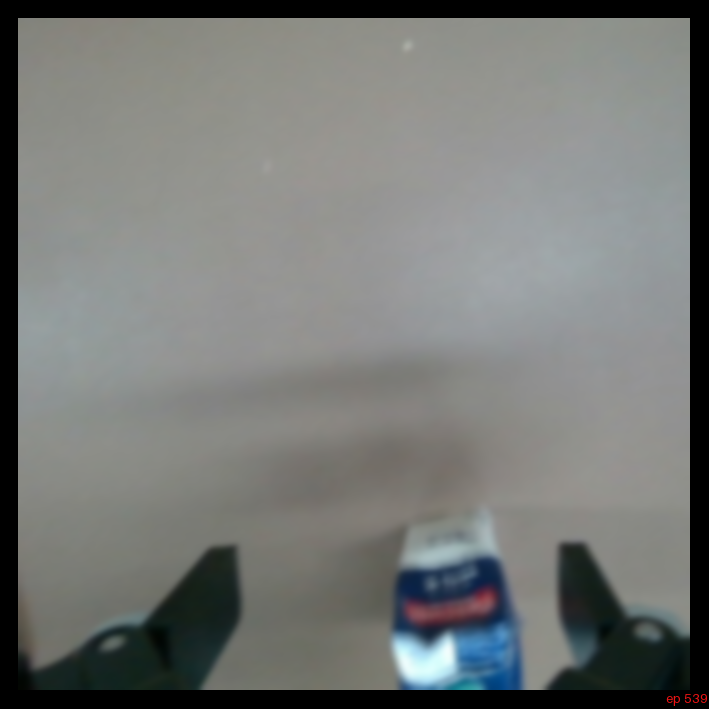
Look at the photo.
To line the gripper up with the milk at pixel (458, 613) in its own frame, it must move one hundred seven millimetres down.
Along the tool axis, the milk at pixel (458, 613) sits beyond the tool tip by one hundred thirty-eight millimetres.
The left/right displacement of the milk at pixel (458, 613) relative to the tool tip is twenty-six millimetres right.
